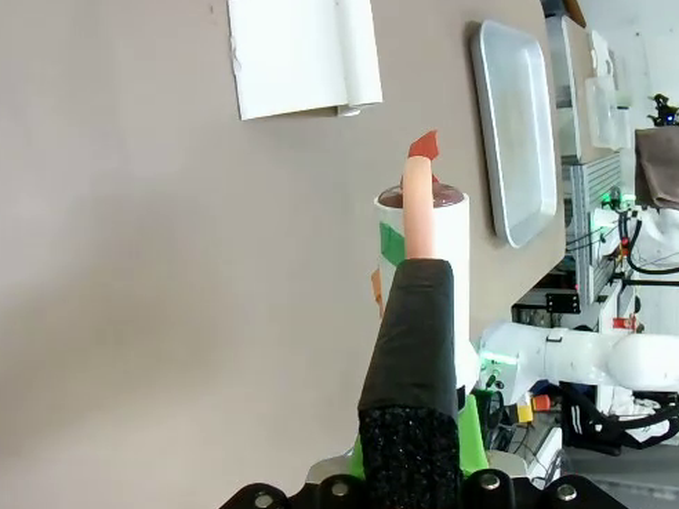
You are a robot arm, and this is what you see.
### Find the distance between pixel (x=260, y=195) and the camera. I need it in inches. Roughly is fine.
about 16 in

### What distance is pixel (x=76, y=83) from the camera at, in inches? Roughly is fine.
about 11 in

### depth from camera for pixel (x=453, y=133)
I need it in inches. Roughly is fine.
about 26 in

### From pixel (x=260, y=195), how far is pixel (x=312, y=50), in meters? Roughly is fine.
about 0.12 m

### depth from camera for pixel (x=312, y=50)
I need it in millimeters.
about 368 mm

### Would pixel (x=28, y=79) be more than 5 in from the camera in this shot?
yep

